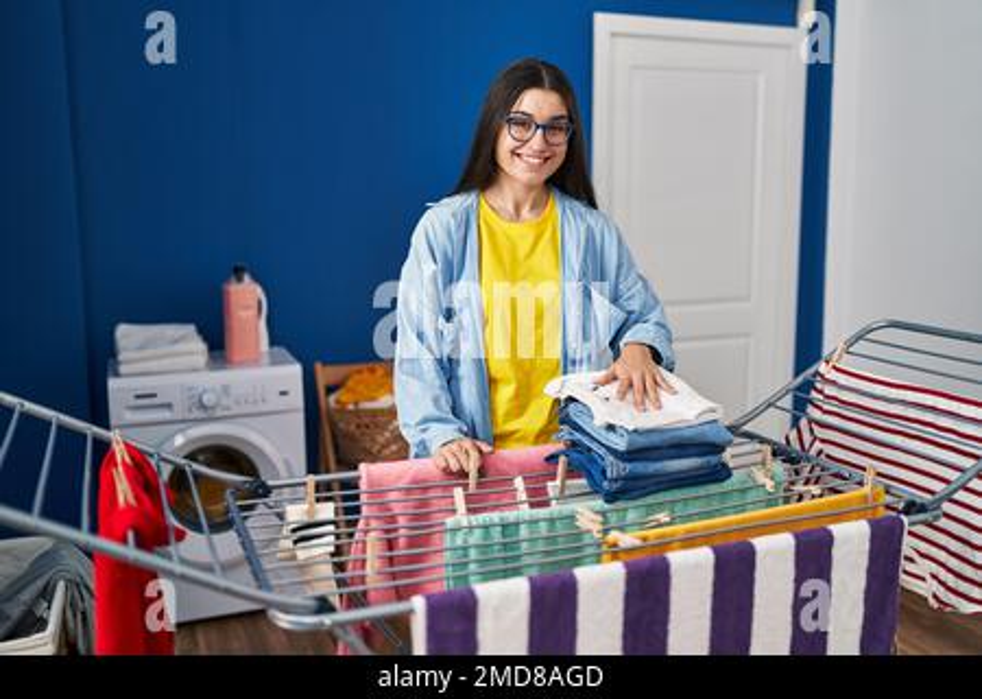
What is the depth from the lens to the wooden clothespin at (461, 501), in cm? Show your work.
Opposite edges: (458, 486), (462, 516)
True size parallel to the image plane ≈ 4.5 cm
Size in pixels = √((462 − 458)² + (516 − 486)²) = 30 px
Focal length ≈ 950 px
Distance = focal length × true size ÷ size in pixels = 950 × 4.5 ÷ 30 = 142.5 cm
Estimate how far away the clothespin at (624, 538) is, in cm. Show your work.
Opposite edges: (607, 535), (641, 543)
True size parallel to the image plane ≈ 4.5 cm
Size in pixels = √((641 − 607)² + (543 − 535)²) = 35 px
Distance = focal length × true size ÷ size in pixels = 950 × 4.5 ÷ 35 = 122.1 cm
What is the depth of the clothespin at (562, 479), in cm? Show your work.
Opposite edges: (563, 456), (560, 498)
True size parallel to the image plane ≈ 6.7 cm
Size in pixels = √((563 − 560)² + (498 − 456)²) = 42 px
Distance = focal length × true size ÷ size in pixels = 950 × 6.7 ÷ 42 = 151.5 cm
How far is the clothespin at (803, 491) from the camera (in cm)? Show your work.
Opposite edges: (788, 492), (822, 492)
True size parallel to the image plane ≈ 5.2 cm
Size in pixels = 822 − 788 = 34 px
Distance = focal length × true size ÷ size in pixels = 950 × 5.2 ÷ 34 = 145.3 cm
